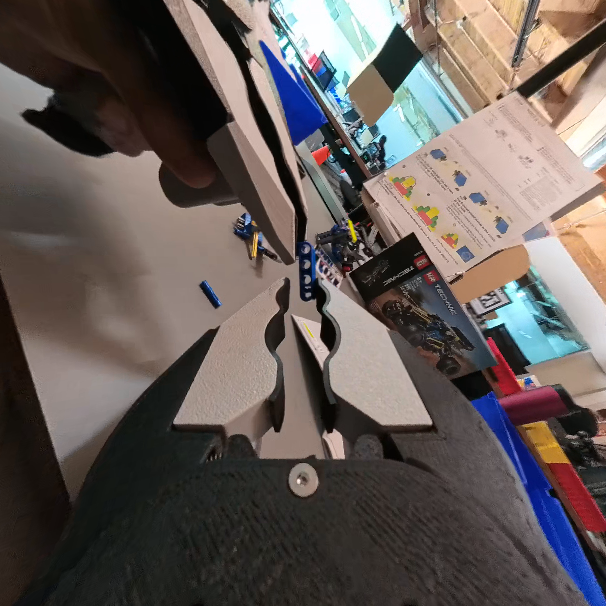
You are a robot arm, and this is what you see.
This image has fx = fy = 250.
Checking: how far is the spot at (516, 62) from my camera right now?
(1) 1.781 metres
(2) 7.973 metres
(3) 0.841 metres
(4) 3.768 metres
4
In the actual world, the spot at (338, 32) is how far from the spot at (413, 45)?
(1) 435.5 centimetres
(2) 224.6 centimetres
1
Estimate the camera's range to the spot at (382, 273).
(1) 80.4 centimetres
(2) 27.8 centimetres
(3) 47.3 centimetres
3
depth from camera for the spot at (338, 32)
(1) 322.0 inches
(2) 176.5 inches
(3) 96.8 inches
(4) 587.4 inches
2
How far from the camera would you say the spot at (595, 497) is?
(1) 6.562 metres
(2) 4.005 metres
2
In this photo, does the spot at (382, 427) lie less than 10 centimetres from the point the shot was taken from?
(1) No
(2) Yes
2
